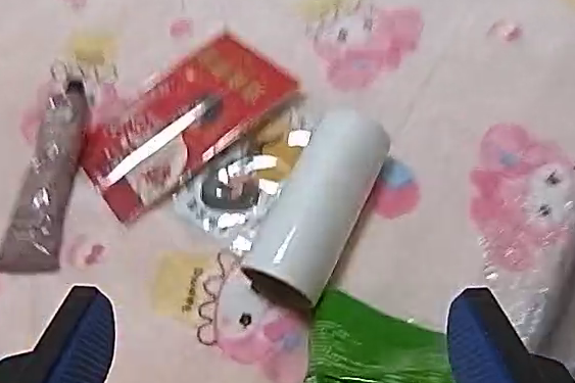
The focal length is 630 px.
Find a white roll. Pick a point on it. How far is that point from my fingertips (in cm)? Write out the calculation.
Where the fingertips would meet: pixel (283, 304), depth ≈ 12.9 cm
White roll: pixel (295, 251), depth ≈ 30.0 cm
Ahead = object depth - fingertip depth = 30.0 - 12.9 = 17.1 cm
Right of the fingertips ≈ 0.7 cm
Down from the fingertips ≈ 2.2 cm
Straight-line distance = √(ahead² + right² + down²) = √(17.1² + 0.7² + 2.2²) = 17.3 cm
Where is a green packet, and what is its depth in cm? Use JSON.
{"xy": [375, 362], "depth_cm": 25.8}
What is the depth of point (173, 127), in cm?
38.8
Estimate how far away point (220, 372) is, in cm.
28.9
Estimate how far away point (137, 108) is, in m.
0.406
